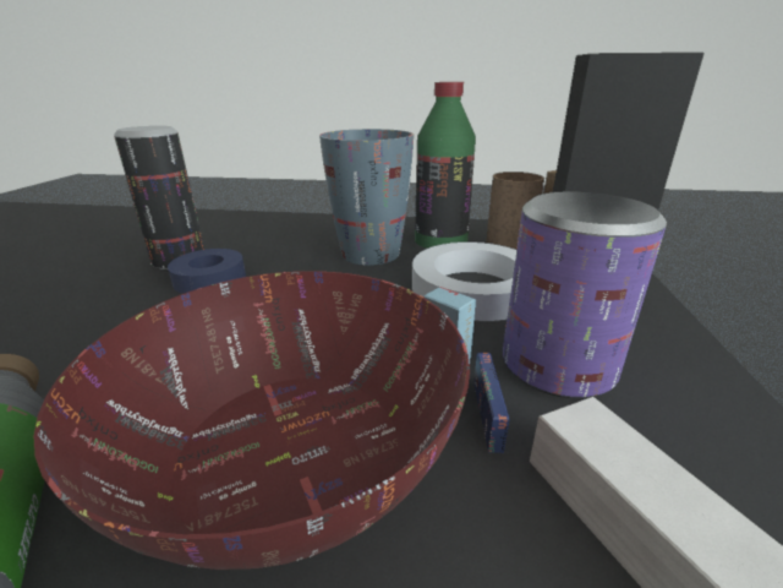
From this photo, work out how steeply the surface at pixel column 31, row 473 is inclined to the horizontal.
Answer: 82 deg
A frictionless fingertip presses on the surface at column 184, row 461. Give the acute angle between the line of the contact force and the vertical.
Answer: 1 deg
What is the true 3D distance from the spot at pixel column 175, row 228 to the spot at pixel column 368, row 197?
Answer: 191 millimetres
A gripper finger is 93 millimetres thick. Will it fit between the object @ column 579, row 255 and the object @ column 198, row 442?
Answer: No
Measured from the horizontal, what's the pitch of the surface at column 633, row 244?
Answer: 90 deg
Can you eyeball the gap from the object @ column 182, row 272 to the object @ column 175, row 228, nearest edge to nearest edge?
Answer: 5 millimetres
